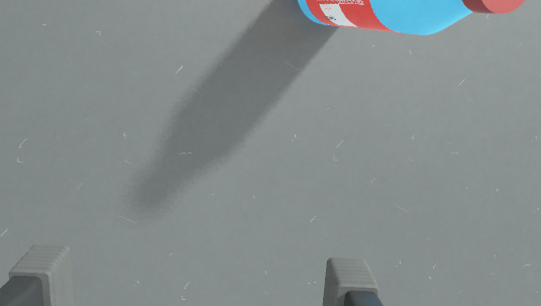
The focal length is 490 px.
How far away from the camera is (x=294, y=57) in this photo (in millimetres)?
397

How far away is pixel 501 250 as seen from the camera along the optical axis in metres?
0.541

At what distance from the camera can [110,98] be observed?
1.170 ft

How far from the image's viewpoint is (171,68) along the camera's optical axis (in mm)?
366

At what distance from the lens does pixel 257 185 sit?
1.376 ft

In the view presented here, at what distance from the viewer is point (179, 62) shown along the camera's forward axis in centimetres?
36.7

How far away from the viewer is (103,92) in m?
0.354

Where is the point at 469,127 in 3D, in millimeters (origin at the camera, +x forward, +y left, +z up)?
(478, -185, 23)

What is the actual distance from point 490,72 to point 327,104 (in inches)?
6.37

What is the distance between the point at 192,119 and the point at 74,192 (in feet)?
0.352

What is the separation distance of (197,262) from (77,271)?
100 mm

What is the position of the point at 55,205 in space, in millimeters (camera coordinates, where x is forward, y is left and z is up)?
(364, 166, -40)

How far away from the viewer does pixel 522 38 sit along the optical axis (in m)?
0.469

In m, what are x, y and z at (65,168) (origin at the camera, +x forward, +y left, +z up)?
(0.359, 0.156, -0.011)

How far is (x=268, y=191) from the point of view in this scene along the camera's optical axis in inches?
16.73
